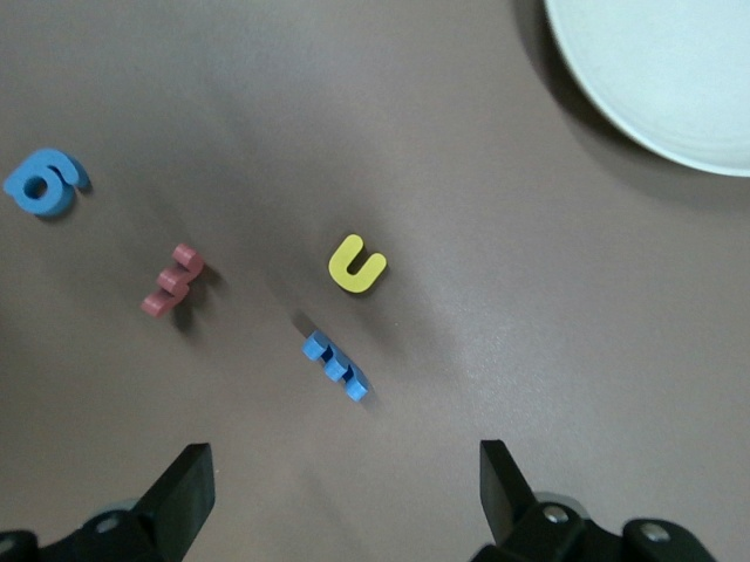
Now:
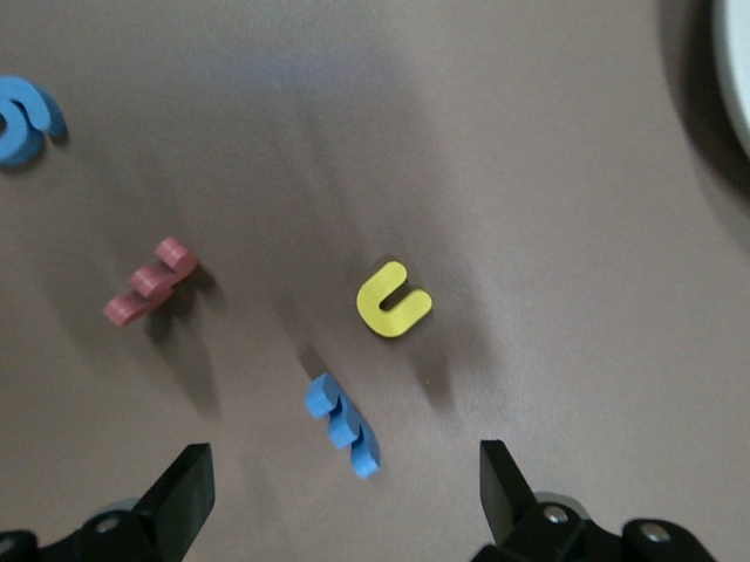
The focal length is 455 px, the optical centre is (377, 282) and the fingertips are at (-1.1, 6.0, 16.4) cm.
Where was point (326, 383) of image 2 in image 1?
[317, 336]
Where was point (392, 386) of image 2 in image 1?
[368, 331]
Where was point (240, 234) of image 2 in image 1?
[233, 236]
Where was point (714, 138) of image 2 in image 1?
[576, 99]
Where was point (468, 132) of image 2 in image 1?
[390, 127]
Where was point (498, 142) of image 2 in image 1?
[414, 130]
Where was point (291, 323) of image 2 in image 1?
[283, 297]
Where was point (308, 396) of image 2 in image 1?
[304, 346]
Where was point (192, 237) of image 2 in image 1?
[197, 244]
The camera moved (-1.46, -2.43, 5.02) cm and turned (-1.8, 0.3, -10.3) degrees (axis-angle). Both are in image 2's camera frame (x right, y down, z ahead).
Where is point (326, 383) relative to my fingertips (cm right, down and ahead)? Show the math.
Same point in image 1: (317, 336)
Lens distortion: small
With the camera's turn undone = (317, 336) rotated by (1.8, -0.3, 10.3) degrees = (307, 310)
Shift in y = 310 - 383 = -73 px
Pixels from centre = 310 - 282 = 28 px
Depth = (focal length * move down - pixels from centre * move ahead) / shift = (455 * (-2.43) - 28 * 5.02) / (-73) = (-1105.65 - 140.56) / (-73) = -1246.21 / (-73) = 17.1 cm
Right of the camera = (x - centre x) * depth / focal length = (326 - 377) * 17.1 / 455 = -1.9 cm
Down from the camera = (y - centre y) * depth / focal length = (383 - 282) * 17.1 / 455 = 3.8 cm
Offset = (right, down, depth) - fingertips = (-1.9, 3.8, 17.1) - (-1.1, 6.0, 16.4) = (-0.8, -2.2, 0.7) cm
If I closed now, would that point be between the fingertips? no
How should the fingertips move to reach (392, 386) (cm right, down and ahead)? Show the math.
Same point in image 1: (368, 331)
Lens distortion: small
With the camera's turn undone = (368, 331) rotated by (1.8, -0.3, 10.3) degrees = (358, 314)
Shift in y = 314 - 386 = -72 px
Pixels from centre = 314 - 282 = 32 px
Depth = (focal length * move down - pixels from centre * move ahead) / shift = (455 * (-2.43) - 32 * 5.02) / (-72) = (-1105.65 - 160.64) / (-72) = -1266.29 / (-72) = 17.6 cm
Right of the camera = (x - centre x) * depth / focal length = (392 - 377) * 17.6 / 455 = 0.6 cm
Down from the camera = (y - centre y) * depth / focal length = (386 - 282) * 17.6 / 455 = 4.0 cm
Offset = (right, down, depth) - fingertips = (0.6, 4.0, 17.6) - (-1.1, 6.0, 16.4) = (1.7, -2.0, 1.2) cm
If I closed now, would that point be between the fingertips? maybe
